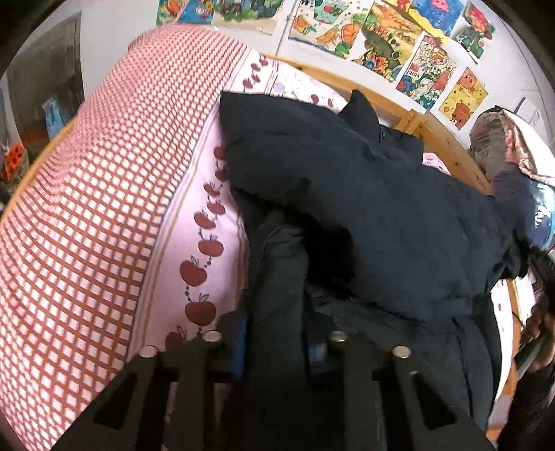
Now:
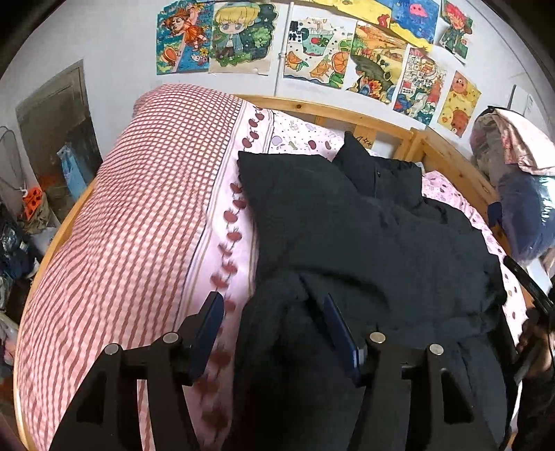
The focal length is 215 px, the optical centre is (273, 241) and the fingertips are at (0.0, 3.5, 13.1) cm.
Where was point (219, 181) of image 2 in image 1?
[213, 116]
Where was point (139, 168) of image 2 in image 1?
[126, 95]
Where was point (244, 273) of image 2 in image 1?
[231, 216]
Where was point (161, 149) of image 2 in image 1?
[153, 79]
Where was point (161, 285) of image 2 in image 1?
[133, 220]
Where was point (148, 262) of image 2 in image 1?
[121, 193]
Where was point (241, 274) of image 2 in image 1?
[229, 217]
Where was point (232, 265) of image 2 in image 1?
[220, 205]
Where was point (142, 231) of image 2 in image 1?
[120, 157]
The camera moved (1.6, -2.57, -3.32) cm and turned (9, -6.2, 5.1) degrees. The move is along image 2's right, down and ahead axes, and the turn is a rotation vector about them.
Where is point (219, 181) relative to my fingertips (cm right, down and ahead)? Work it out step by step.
Match in image 1: (213, 116)
Lens distortion: too large to triangulate
Estimated depth ≈ 27.7 cm
Right of the camera ≈ -7.4 cm
Down from the camera ≈ -8.1 cm
From the fingertips = (right, down, depth) − fingertips = (-7.4, -8.1, 27.7) − (0.0, 3.5, 13.1) = (-7.4, -11.6, 14.6) cm
Between the fingers? no
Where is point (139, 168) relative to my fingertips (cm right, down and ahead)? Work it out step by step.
Match in image 1: (126, 95)
Lens distortion: too large to triangulate
Estimated depth ≈ 23.7 cm
Right of the camera ≈ -18.3 cm
Down from the camera ≈ -9.9 cm
From the fingertips = (right, down, depth) − fingertips = (-18.3, -9.9, 23.7) − (0.0, 3.5, 13.1) = (-18.3, -13.4, 10.6) cm
Between the fingers? no
